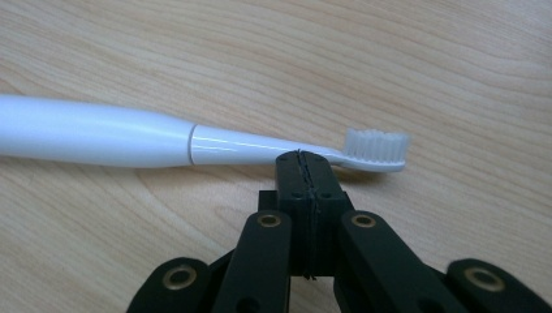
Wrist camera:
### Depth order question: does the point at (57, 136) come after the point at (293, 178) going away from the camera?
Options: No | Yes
Yes

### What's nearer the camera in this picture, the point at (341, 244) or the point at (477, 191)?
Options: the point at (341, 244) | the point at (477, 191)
the point at (341, 244)

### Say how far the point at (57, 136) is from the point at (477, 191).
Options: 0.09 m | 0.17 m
0.17 m

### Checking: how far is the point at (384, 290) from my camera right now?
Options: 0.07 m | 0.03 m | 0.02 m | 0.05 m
0.05 m

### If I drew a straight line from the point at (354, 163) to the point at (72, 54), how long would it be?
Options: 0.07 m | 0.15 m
0.15 m

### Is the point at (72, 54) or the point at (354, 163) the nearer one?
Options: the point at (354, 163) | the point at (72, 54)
the point at (354, 163)

